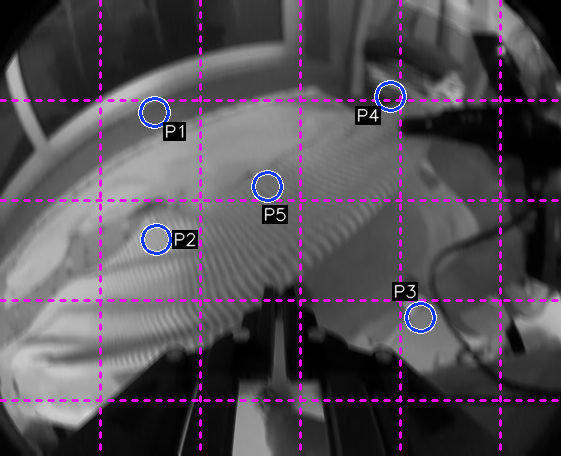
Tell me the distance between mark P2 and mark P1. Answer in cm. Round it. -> About 27 cm
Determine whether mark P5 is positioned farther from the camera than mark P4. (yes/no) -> No
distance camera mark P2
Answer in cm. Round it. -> About 21 cm
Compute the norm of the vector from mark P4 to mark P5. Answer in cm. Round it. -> About 45 cm
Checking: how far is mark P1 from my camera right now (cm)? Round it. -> About 30 cm
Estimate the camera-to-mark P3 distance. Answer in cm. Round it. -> About 17 cm
